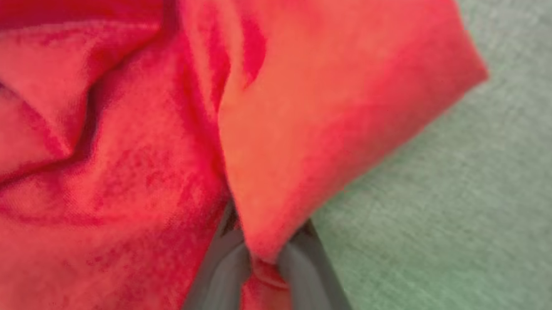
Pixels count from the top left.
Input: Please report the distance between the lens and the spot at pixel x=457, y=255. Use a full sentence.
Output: From the lens, the spot at pixel x=457, y=255 is about 0.093 metres away.
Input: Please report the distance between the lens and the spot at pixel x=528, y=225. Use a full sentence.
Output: From the lens, the spot at pixel x=528, y=225 is about 0.091 metres away.
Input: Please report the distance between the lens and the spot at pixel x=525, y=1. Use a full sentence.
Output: From the lens, the spot at pixel x=525, y=1 is about 0.101 metres away.
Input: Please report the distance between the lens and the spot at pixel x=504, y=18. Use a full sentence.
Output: From the lens, the spot at pixel x=504, y=18 is about 0.101 metres away.
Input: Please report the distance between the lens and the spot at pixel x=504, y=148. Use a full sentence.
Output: From the lens, the spot at pixel x=504, y=148 is about 0.095 metres away.
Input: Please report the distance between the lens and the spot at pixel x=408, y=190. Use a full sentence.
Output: From the lens, the spot at pixel x=408, y=190 is about 0.098 metres away.
